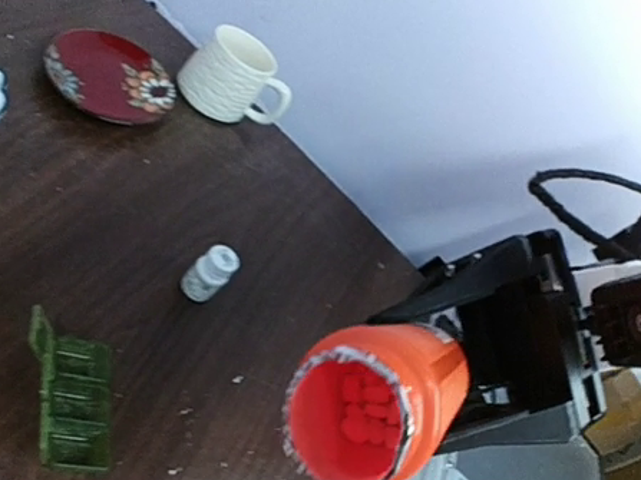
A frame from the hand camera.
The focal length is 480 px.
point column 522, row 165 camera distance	640 millimetres.
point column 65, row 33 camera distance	450 millimetres.
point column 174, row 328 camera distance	376 millimetres.
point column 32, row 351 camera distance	283 millimetres.
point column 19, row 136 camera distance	368 millimetres.
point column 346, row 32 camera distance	642 millimetres.
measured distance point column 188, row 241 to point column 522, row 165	467 millimetres.
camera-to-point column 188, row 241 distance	440 millimetres.
